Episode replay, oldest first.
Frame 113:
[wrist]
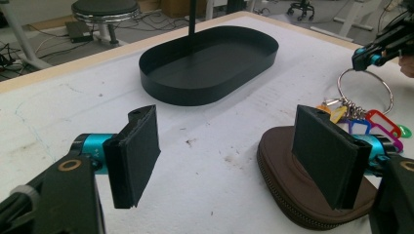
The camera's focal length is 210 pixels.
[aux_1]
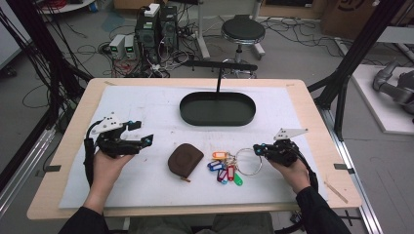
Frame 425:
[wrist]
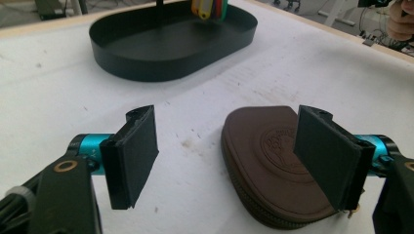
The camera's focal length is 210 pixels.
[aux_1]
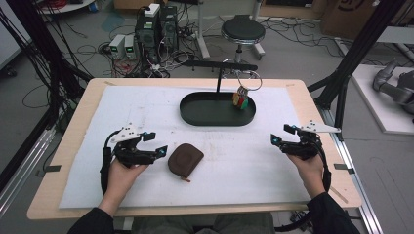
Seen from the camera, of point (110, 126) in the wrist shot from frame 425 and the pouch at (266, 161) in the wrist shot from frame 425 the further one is point (110, 126) in the wrist shot from frame 425.
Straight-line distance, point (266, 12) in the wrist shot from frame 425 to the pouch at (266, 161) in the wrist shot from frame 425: 471 mm.
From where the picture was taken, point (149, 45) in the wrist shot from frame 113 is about 471 mm away.
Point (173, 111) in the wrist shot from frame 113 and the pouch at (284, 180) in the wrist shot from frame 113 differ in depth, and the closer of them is the pouch at (284, 180) in the wrist shot from frame 113.
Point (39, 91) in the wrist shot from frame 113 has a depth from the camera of 306 mm.
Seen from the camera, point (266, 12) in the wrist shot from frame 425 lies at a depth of 519 mm.
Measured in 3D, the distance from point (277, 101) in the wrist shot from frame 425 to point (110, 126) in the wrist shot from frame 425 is 192 mm.
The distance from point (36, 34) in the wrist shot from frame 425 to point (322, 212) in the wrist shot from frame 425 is 403 mm.
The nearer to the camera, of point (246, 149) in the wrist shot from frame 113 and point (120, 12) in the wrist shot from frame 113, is point (246, 149) in the wrist shot from frame 113.
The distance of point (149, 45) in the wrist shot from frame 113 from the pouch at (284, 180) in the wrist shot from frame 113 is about 406 mm.
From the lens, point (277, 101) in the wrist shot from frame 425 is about 264 mm away.
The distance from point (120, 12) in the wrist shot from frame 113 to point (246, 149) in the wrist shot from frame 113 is 1020 mm.
